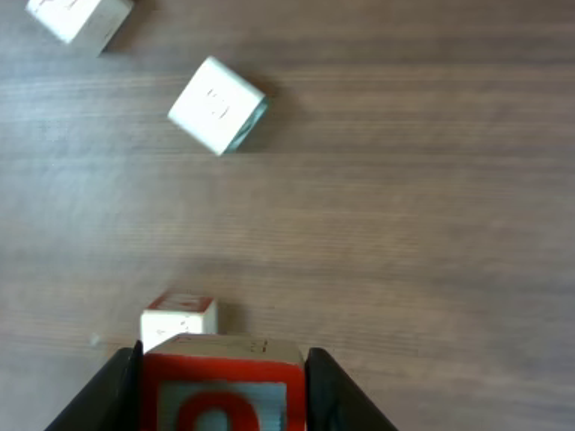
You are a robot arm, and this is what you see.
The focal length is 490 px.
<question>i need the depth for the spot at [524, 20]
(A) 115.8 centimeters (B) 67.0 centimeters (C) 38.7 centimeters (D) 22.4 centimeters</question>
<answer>D</answer>
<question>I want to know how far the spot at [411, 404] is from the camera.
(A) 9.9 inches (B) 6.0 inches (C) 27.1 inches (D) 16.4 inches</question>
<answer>A</answer>
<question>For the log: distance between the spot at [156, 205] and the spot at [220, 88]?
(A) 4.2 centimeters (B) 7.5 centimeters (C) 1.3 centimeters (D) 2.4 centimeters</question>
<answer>B</answer>
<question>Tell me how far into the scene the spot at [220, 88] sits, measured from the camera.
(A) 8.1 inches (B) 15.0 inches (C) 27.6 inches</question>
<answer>A</answer>
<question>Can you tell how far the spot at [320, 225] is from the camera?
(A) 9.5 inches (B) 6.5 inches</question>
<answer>A</answer>
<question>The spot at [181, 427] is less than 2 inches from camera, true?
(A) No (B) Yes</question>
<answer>A</answer>
